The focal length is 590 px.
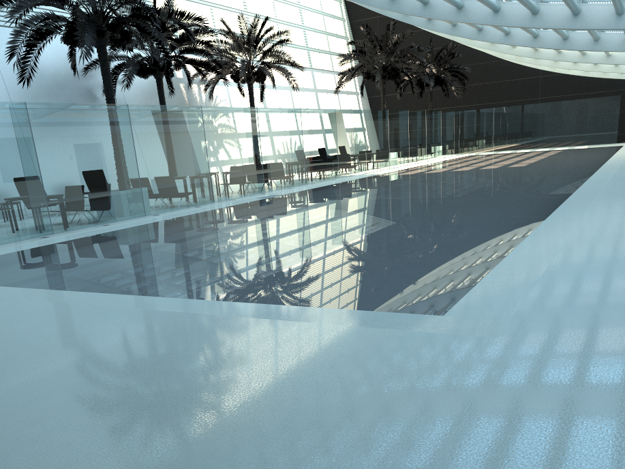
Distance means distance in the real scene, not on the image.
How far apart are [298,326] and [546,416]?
90.0 inches

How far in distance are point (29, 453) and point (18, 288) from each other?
520 cm

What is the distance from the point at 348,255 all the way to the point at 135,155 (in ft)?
29.3

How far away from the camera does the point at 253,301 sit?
5.92 metres

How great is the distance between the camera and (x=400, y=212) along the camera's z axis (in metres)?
12.4

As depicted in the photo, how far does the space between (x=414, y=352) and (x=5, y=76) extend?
19775 mm

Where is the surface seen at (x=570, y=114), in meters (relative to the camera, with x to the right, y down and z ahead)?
(15.36, -6.97, 37.68)

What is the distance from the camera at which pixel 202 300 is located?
609 centimetres

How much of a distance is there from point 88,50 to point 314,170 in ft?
34.8

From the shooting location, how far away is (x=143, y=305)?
6010 millimetres

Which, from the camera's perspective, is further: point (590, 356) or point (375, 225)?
point (375, 225)

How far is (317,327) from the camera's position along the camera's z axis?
473cm

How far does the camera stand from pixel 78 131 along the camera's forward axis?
1368 cm

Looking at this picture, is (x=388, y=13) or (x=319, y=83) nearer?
(x=388, y=13)

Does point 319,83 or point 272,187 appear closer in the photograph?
point 272,187

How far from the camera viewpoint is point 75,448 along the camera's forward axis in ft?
9.56

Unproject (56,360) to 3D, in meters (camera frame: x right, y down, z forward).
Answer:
(-1.94, 0.94, 4.38)

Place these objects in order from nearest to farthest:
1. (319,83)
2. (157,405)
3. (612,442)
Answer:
1. (612,442)
2. (157,405)
3. (319,83)

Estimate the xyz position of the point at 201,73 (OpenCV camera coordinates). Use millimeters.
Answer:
(-4234, -5972, 24101)

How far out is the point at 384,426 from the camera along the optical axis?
292 cm

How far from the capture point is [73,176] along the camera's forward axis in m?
13.5

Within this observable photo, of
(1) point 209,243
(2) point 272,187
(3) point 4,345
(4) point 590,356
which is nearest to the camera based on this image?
(4) point 590,356

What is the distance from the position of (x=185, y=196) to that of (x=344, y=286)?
1130cm
